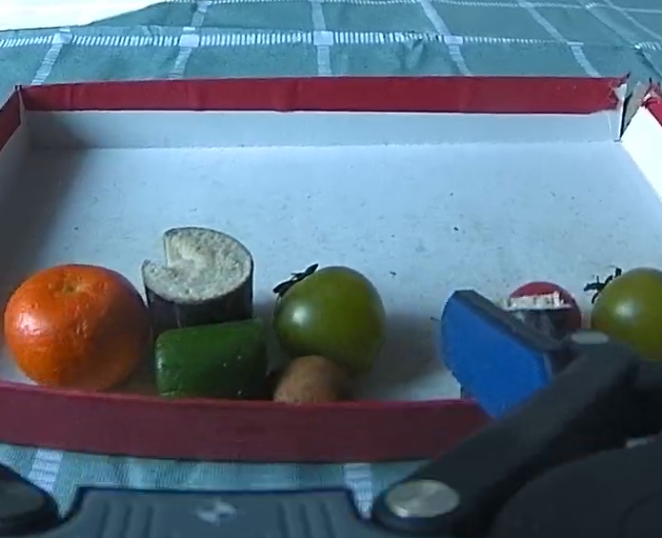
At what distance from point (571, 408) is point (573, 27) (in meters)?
0.495

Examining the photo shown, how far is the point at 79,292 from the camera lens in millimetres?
201

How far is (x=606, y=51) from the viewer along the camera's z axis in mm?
454

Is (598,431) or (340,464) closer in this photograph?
(598,431)

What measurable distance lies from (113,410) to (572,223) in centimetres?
20.8

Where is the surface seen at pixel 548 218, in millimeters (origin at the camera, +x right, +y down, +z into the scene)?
(95, -19, 302)

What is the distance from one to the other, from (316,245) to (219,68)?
7.40 inches

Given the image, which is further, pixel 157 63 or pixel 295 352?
pixel 157 63

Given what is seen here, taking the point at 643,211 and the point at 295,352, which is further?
the point at 643,211

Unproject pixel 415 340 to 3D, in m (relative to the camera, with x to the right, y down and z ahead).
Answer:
(0.029, 0.025, 0.244)

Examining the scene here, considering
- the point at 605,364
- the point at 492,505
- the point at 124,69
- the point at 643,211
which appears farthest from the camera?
the point at 124,69

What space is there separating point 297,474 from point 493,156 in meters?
0.197

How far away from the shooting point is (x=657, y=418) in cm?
9.7

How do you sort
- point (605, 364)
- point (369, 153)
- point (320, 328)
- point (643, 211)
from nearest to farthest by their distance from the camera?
point (605, 364), point (320, 328), point (643, 211), point (369, 153)

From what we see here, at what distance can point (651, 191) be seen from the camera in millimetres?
318

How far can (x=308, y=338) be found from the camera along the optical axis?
0.209 metres

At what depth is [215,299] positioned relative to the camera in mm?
205

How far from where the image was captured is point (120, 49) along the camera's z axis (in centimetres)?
43.7

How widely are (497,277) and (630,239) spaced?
7.0cm

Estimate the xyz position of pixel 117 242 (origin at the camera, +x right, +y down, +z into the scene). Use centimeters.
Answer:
(-8.4, -0.9, 27.4)

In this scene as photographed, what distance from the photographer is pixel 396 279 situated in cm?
26.7

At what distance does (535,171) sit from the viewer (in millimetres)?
328
